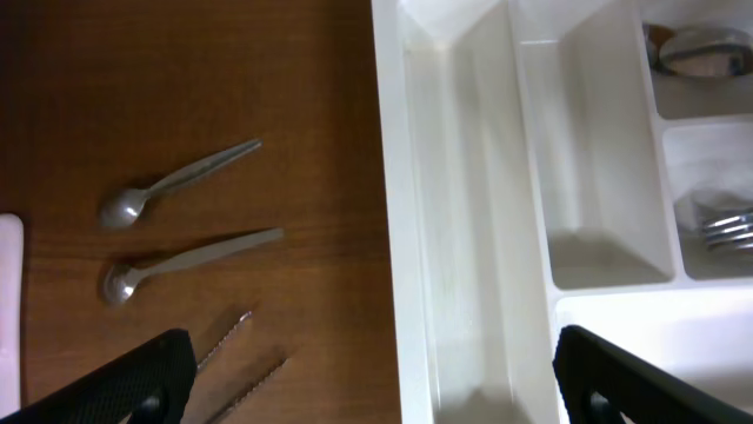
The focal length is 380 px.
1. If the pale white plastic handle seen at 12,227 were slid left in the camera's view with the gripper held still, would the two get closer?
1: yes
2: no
2
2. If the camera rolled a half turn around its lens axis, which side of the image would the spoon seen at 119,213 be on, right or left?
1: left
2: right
2
